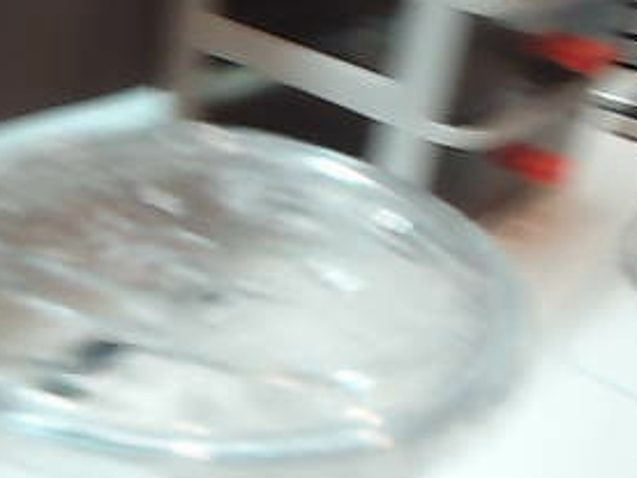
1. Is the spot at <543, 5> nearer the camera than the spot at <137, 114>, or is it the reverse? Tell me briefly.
the spot at <543, 5>
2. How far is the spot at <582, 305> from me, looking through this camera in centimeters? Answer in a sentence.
That's 41.5 cm.
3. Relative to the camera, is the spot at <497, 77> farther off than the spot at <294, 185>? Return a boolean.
True
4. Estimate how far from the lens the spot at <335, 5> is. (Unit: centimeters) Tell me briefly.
42.8 cm, roughly.
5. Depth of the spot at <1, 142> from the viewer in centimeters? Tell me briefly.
Approximately 44.6 cm.
